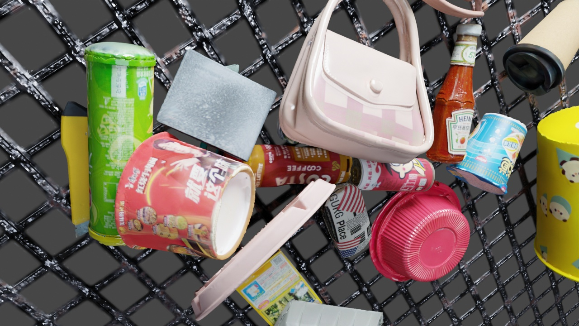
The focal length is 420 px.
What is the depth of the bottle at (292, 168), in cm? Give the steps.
Edge pixels: (244, 162), (352, 162)
True size across the view: about 14.6 cm
Size in pixels = 352 - 244 = 108 px
Distance = focal length * true size / size in pixels = 420 * 14.6 / 108 = 56.8 cm
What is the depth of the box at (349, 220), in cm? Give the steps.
Edge pixels: (336, 185), (359, 252)
True size across the view: about 10.7 cm
Size in pixels = sqrt((359 - 336)^2 + (252 - 185)^2) = 71 px
Distance = focal length * true size / size in pixels = 420 * 10.7 / 71 = 63.3 cm
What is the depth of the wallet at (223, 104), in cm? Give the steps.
Edge pixels: (171, 83), (263, 125)
True size across the view: about 12.1 cm
Size in pixels = sqrt((263 - 171)^2 + (125 - 83)^2) = 101 px
Distance = focal length * true size / size in pixels = 420 * 12.1 / 101 = 50.3 cm
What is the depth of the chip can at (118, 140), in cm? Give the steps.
Edge pixels: (119, 42), (119, 245)
True size across the view: about 22.9 cm
Size in pixels = 245 - 42 = 203 px
Distance = focal length * true size / size in pixels = 420 * 22.9 / 203 = 47.4 cm
